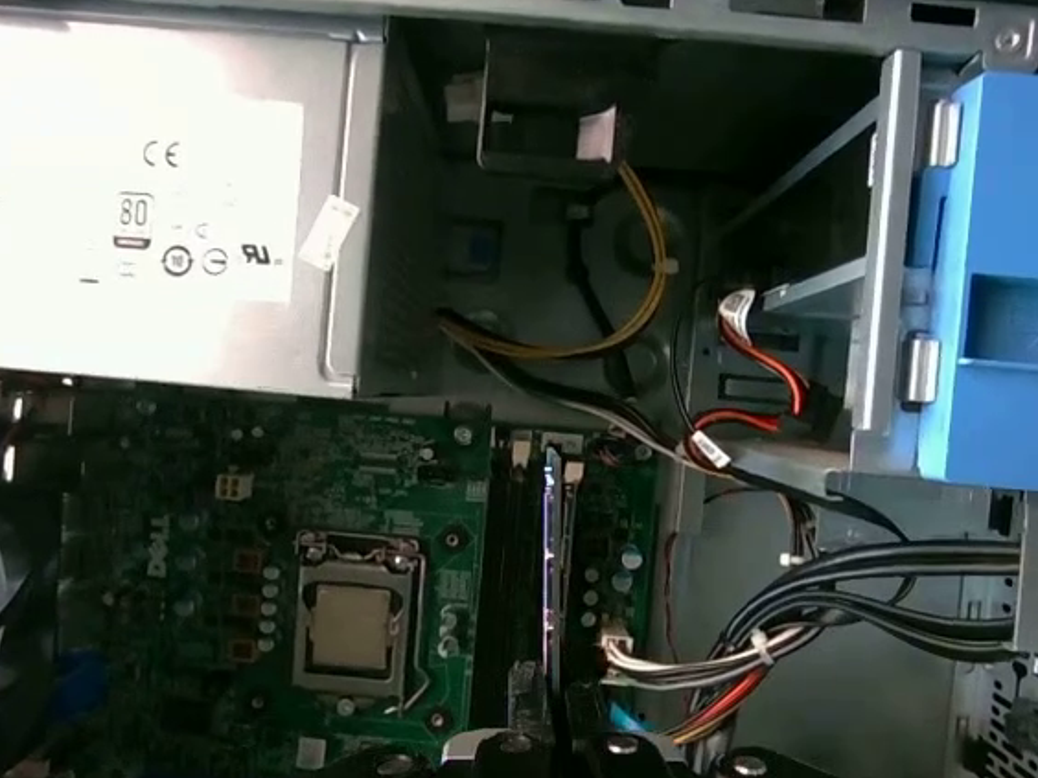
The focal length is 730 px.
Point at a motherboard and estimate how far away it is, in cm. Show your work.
Pixel: (276, 556)
Opposite edges: (76, 578), (476, 612)
Size in the image = sqrt((476 - 76)^2 + (612 - 578)^2) = 401 px
Physical size: about 16.8 cm
Distance = focal length * physical size / size in the image = 730 * 16.8 / 401 = 30.6 cm
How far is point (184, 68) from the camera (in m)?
0.15
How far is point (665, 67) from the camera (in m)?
0.17
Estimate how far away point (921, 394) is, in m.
0.15
